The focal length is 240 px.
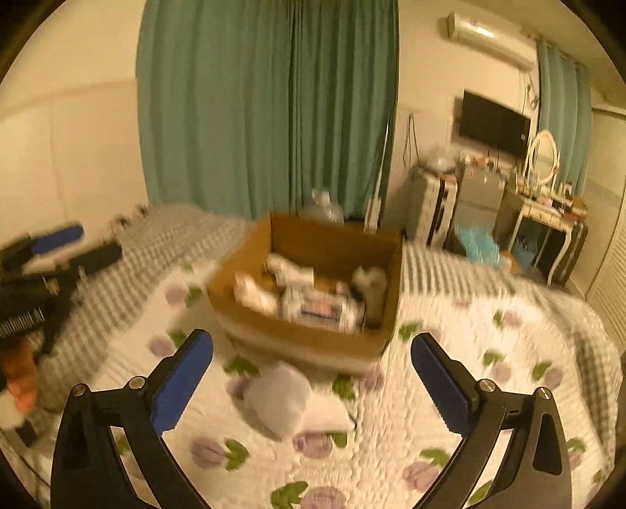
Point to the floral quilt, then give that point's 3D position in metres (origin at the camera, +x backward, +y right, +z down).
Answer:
(391, 450), at (-0.204, 0.090, 0.216)

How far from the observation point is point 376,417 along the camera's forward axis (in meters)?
0.24

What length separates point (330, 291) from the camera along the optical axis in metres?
0.40

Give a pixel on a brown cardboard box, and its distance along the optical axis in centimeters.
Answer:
[297, 341], 25.3 centimeters

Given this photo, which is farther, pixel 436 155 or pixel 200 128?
pixel 436 155

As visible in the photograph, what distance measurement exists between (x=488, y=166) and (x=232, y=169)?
6.134 feet

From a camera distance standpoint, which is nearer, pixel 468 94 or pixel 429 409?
pixel 429 409

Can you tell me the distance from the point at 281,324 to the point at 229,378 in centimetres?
12.7

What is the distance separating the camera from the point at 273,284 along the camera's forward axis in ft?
1.33

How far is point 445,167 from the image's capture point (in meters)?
1.46

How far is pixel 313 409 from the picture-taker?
0.22 metres

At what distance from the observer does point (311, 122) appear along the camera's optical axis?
187.7 cm

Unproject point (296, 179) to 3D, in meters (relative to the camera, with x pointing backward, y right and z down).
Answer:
(-2.155, -0.148, -0.774)

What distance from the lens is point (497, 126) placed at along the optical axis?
4.392 ft

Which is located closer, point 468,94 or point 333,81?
point 468,94

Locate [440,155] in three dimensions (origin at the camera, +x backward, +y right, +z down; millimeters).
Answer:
(-1551, 992, -831)

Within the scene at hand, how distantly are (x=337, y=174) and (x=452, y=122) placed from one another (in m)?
1.17

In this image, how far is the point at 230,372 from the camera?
11.41 inches

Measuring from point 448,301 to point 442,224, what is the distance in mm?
1485

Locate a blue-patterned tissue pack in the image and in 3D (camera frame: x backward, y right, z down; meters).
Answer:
(316, 309), at (-0.303, 0.005, 0.060)
